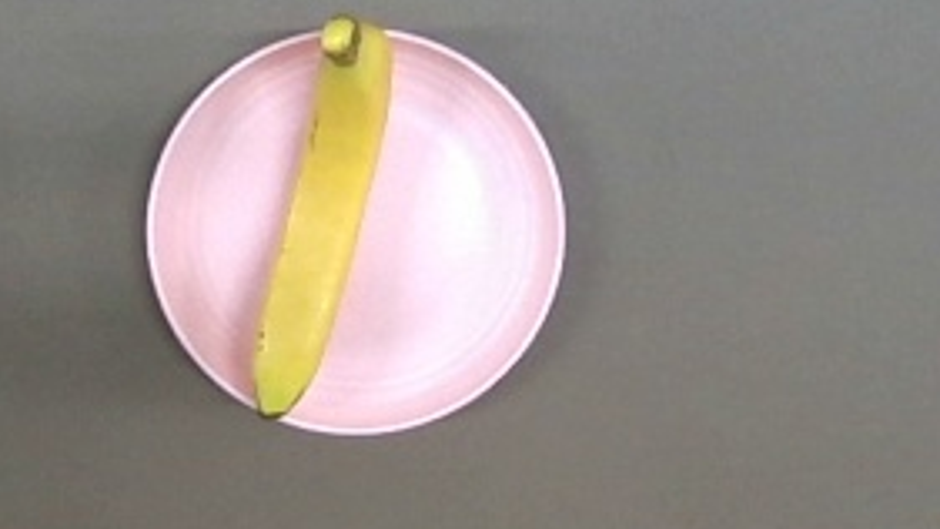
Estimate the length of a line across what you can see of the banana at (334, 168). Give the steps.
Real size ≈ 18.7 cm
Edges: (282, 412), (366, 23)
Size in pixels = √((366 − 282)² + (412 − 23)²) = 398 px
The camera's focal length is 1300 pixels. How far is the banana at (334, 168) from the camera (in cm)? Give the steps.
Depth = focal length × real size / size in pixels = 1300 × 18.7 / 398 = 61.1 cm
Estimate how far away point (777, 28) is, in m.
0.64
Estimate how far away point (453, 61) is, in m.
0.61
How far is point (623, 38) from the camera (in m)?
0.64
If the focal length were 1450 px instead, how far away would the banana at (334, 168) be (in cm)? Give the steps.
Depth = focal length × real size / size in pixels = 1450 × 18.7 / 398 = 68.1 cm
